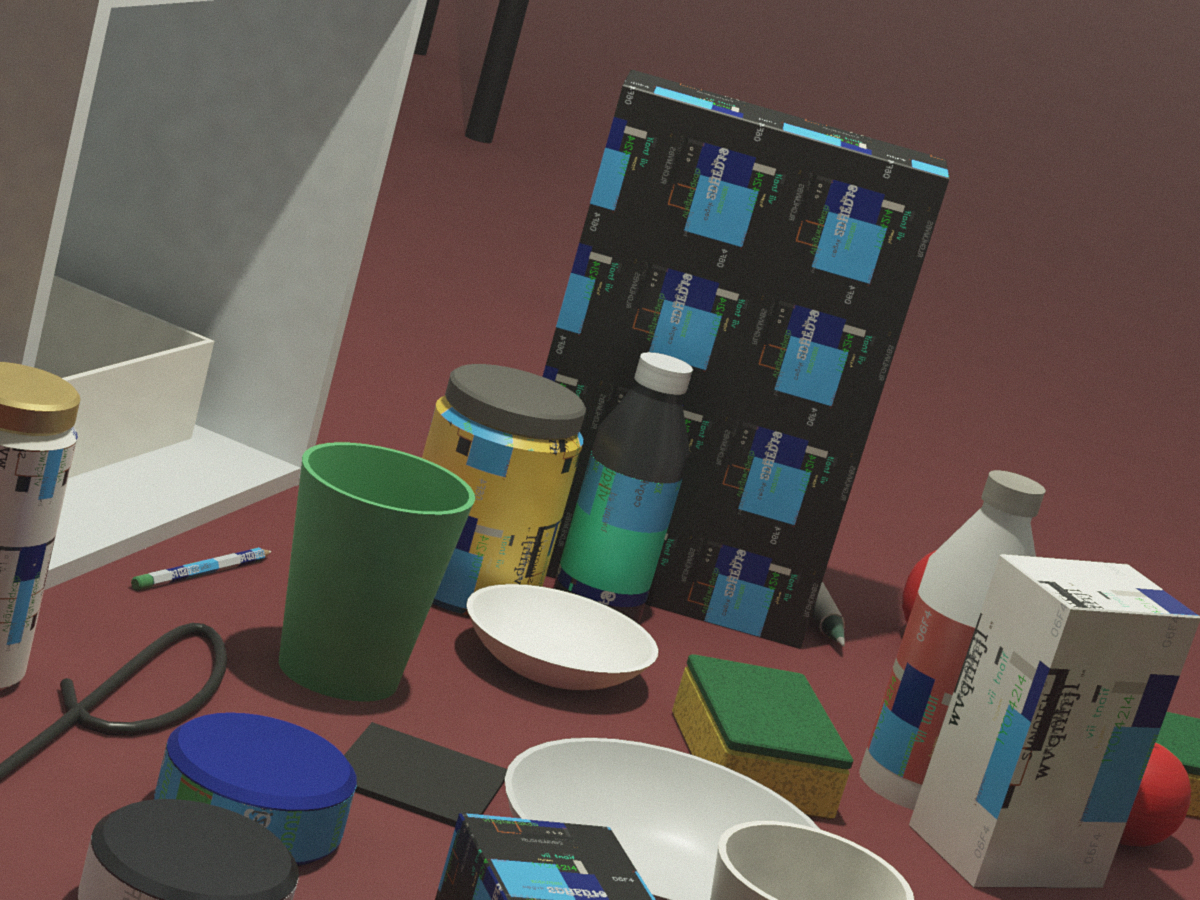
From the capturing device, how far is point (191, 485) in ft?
5.05

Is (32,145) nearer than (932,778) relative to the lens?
Yes

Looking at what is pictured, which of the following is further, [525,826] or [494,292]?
[494,292]

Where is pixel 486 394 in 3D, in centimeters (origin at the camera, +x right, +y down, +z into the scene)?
(-6.2, -3.0, 146.8)

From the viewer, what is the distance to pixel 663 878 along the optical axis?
1248 millimetres

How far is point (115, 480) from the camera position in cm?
151.4

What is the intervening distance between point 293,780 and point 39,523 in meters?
0.17

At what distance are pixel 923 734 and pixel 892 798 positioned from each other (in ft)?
0.13

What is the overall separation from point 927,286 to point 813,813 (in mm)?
1295

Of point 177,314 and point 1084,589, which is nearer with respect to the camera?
point 1084,589

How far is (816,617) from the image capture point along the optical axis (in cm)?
162.2

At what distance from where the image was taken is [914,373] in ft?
7.44

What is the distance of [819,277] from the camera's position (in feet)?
4.99

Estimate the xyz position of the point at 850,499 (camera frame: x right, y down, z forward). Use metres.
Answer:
(0.175, 0.035, 1.888)

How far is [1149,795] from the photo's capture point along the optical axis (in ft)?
4.63

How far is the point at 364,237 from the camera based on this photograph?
1577mm

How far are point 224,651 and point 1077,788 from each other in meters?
0.43
